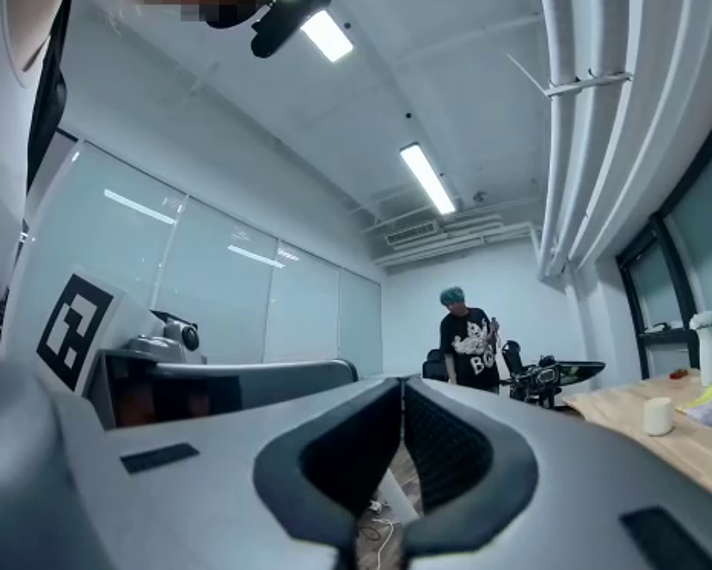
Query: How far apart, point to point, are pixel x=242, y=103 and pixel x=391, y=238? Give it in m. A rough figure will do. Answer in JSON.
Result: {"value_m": 2.8}
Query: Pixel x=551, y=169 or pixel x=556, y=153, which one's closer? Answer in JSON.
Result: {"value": "pixel x=556, y=153"}
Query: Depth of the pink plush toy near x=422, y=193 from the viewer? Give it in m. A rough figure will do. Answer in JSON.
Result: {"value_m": null}
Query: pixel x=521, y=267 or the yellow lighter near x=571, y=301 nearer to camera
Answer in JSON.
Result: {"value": null}
